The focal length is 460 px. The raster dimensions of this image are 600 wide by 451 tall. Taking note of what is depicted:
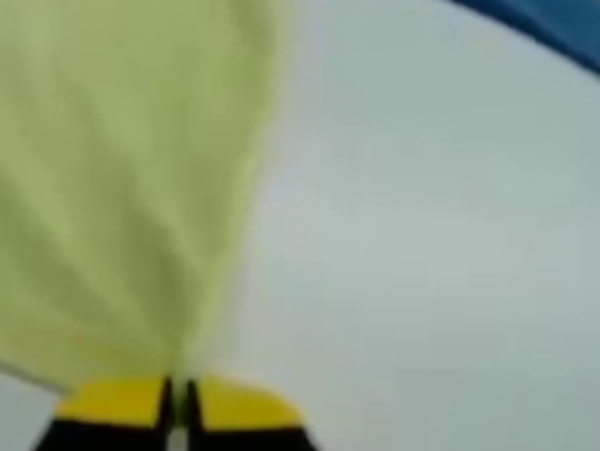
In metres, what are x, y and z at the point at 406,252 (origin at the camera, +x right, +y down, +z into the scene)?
(0.033, 0.009, 0.140)

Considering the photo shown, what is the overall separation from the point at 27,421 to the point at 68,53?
14.4 cm

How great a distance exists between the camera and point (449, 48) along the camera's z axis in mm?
173

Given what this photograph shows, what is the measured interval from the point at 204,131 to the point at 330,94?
0.048 m

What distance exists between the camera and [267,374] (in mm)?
124

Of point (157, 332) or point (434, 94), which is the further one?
point (434, 94)

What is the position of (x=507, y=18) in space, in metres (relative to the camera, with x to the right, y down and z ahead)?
(0.113, -0.097, 0.199)

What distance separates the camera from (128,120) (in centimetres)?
15.0

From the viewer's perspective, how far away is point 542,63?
6.93 inches

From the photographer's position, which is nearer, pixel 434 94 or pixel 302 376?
pixel 302 376

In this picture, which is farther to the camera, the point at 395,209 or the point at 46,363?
the point at 395,209

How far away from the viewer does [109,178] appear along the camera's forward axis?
0.140 metres

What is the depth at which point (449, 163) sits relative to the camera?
15.3cm

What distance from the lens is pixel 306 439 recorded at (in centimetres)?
8.8

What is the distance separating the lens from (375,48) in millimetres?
170

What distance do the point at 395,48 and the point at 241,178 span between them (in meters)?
0.084

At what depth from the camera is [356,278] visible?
0.447 ft

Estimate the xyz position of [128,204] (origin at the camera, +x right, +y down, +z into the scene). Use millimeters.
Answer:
(-53, -6, 136)

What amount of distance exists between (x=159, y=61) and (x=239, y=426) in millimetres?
134

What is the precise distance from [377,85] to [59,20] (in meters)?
0.142

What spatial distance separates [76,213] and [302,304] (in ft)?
0.253
